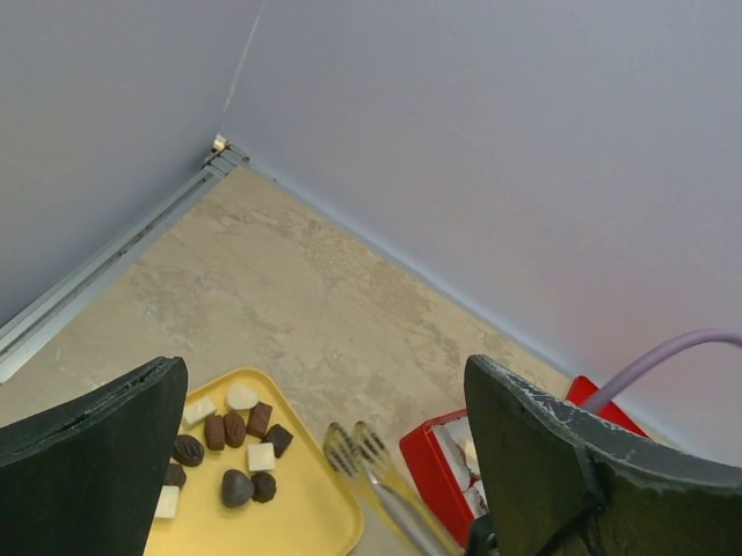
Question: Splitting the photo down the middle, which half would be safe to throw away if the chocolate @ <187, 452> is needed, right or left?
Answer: right

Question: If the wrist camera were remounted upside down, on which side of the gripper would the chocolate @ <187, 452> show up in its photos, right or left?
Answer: right

